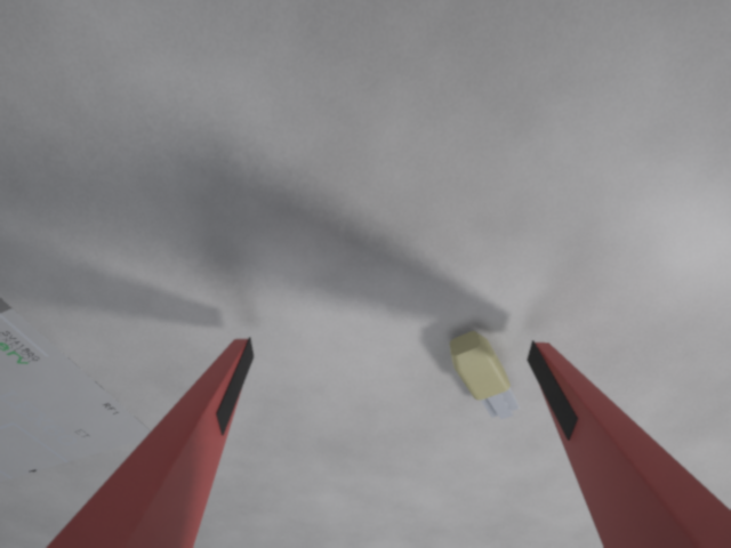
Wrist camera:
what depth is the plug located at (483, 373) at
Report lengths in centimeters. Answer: The depth is 13.9 centimeters.
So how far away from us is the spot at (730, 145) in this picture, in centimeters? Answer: Roughly 10.8 centimeters.
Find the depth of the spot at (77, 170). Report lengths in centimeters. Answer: Its depth is about 11.6 centimeters.
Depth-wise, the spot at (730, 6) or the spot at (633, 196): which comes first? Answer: It looks like the spot at (730, 6) is nearer.
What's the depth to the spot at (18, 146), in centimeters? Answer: Depth: 11.2 centimeters.
